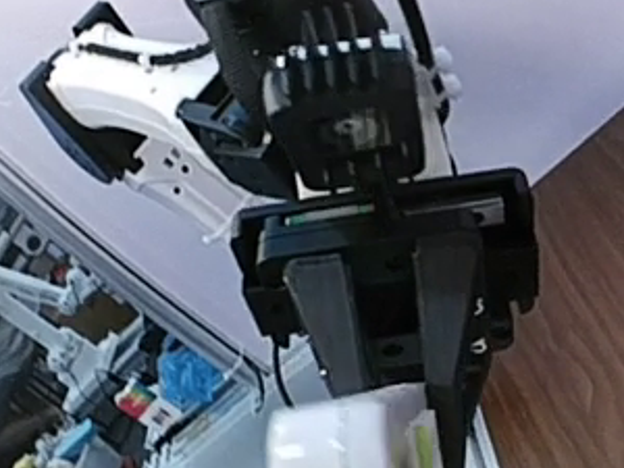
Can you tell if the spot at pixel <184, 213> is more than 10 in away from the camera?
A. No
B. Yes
B. Yes
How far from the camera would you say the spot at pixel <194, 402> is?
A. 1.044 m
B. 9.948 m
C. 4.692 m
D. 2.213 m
A. 1.044 m
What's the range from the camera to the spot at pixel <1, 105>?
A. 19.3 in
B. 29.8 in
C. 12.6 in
B. 29.8 in
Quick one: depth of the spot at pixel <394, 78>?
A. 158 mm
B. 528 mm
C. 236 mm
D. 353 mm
A. 158 mm
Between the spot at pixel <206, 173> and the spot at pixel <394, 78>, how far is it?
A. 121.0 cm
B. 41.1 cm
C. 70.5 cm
B. 41.1 cm
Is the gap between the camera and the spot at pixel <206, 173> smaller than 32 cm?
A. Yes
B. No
B. No
